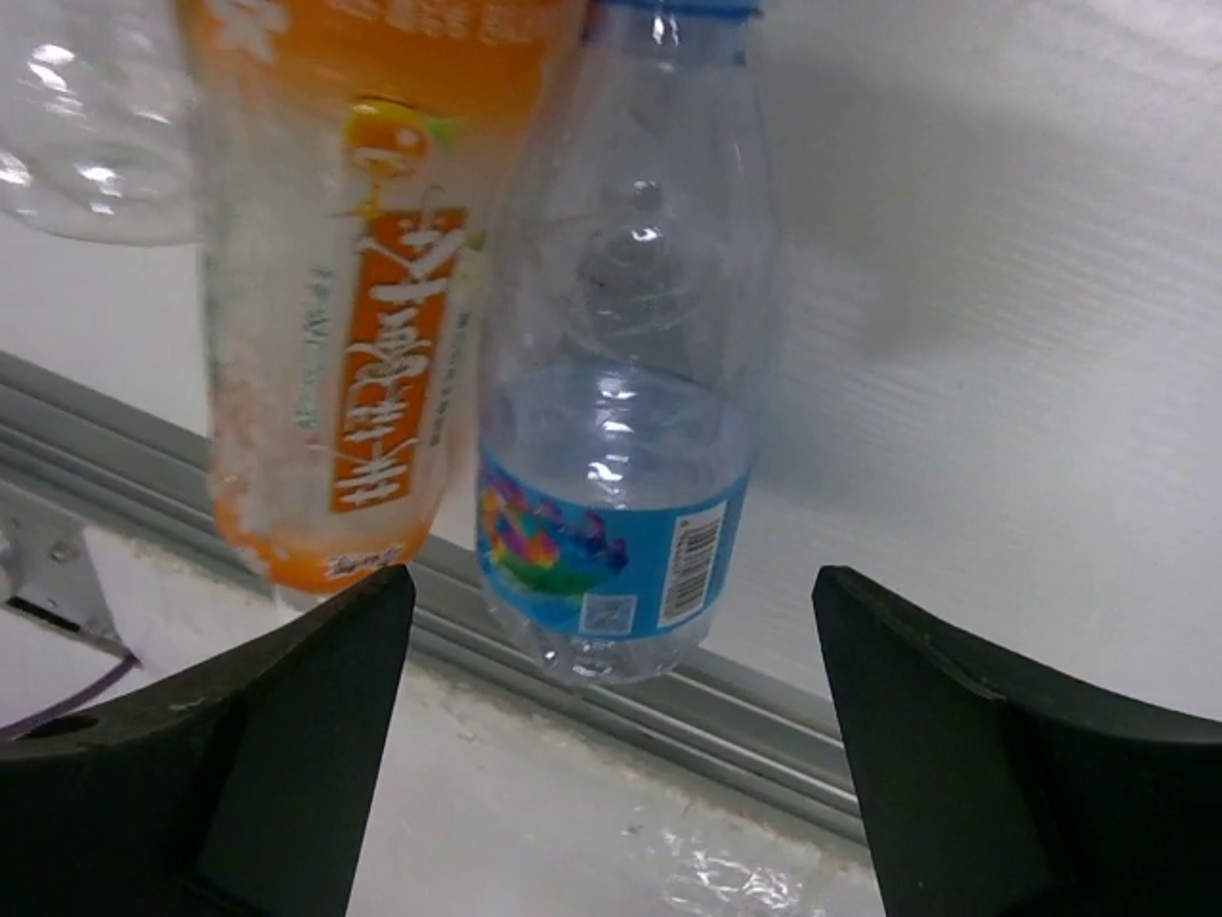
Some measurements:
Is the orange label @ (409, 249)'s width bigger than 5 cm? No.
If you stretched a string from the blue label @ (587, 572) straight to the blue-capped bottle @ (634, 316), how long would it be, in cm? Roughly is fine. 6
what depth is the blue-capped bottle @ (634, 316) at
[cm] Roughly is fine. 17
